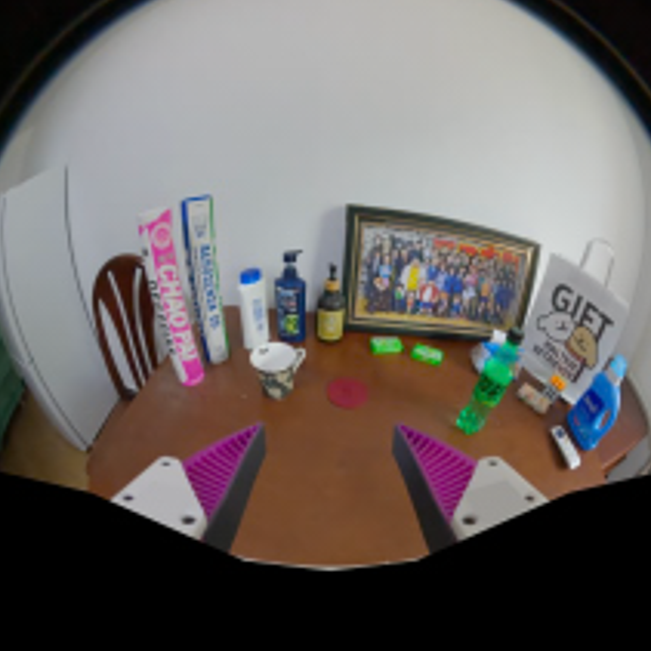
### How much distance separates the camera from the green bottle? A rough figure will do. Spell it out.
Forty-one centimetres

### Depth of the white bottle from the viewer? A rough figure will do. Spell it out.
Sixty-four centimetres

